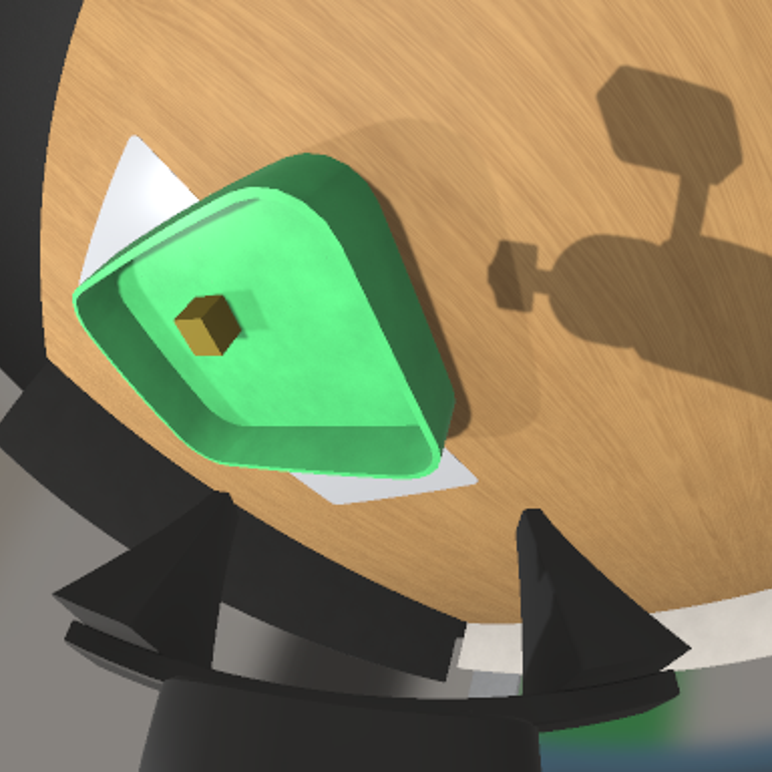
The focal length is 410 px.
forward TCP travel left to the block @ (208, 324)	7.6 inches.
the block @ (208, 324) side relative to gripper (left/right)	Left.
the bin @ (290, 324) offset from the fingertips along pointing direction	8.3 inches.
